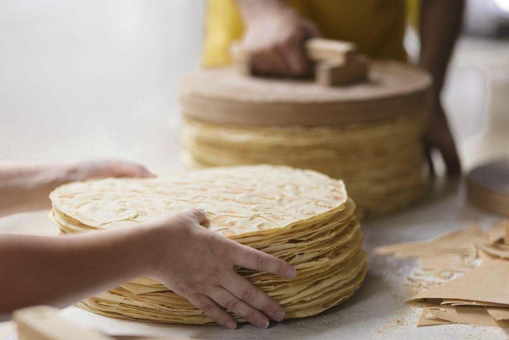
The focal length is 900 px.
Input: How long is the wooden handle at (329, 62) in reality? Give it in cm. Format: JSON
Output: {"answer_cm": 19.4}
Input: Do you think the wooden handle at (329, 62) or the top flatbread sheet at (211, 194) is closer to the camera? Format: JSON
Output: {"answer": "top flatbread sheet"}
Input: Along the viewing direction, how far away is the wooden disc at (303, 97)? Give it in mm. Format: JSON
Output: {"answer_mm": 1281}
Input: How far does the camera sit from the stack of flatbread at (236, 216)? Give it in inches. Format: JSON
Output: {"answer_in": 39.3}
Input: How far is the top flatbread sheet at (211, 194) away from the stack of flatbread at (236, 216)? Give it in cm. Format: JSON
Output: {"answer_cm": 7.1}
